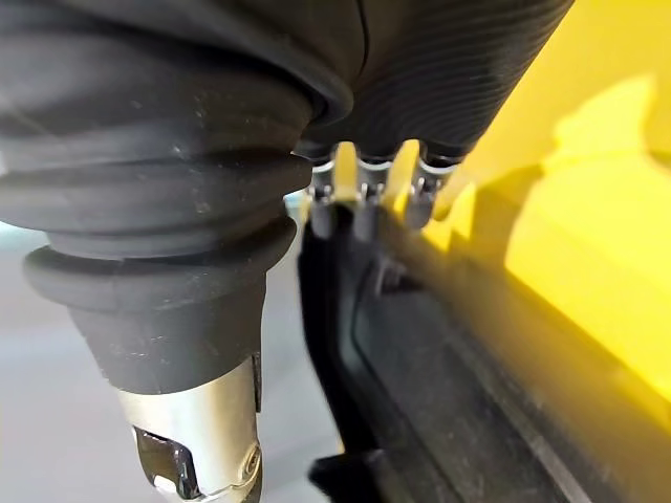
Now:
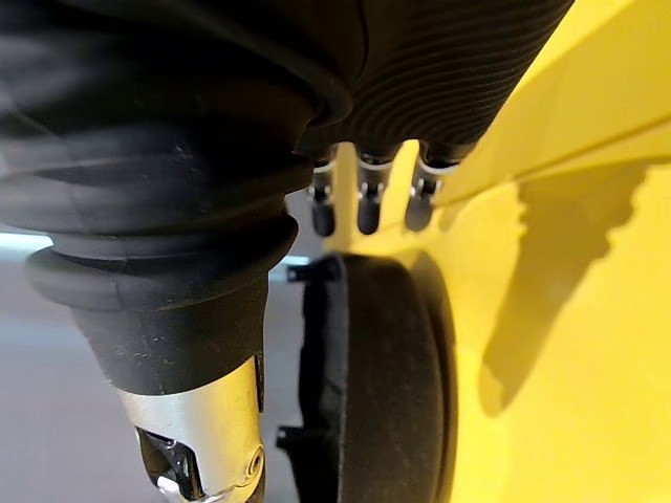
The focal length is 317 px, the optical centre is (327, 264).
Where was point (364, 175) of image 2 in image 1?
on the gripper
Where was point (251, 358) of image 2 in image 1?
on the gripper
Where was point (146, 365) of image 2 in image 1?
on the gripper
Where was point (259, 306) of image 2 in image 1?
on the gripper
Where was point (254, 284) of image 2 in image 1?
on the gripper
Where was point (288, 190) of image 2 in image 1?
on the gripper
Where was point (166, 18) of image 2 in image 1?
on the gripper
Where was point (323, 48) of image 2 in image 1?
on the gripper
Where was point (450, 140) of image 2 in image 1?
on the gripper
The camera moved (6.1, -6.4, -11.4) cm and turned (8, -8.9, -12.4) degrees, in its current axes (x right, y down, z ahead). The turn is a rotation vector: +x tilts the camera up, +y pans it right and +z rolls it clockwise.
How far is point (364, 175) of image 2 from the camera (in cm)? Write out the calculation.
Same point in image 1: it moves with the camera, so can't triangulate
Depth ≈ 15.6 cm
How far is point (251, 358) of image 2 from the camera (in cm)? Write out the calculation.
Same point in image 1: it moves with the camera, so can't triangulate
Depth ≈ 7.2 cm
